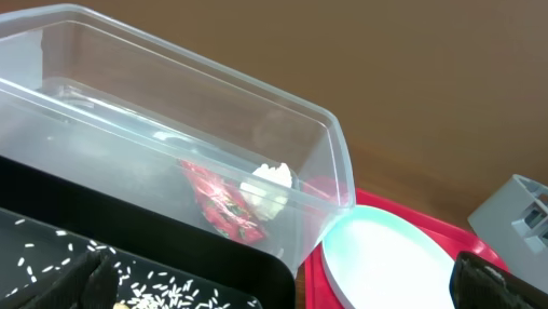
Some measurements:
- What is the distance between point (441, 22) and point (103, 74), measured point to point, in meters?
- 0.497 meters.
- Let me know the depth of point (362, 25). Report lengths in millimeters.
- 548 millimeters.
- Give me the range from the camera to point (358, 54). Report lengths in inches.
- 22.6 inches.
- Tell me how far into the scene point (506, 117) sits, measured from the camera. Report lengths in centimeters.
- 62.2 centimeters.
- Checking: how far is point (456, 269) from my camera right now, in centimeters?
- 9.2 centimeters.
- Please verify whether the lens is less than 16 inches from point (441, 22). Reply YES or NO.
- NO.
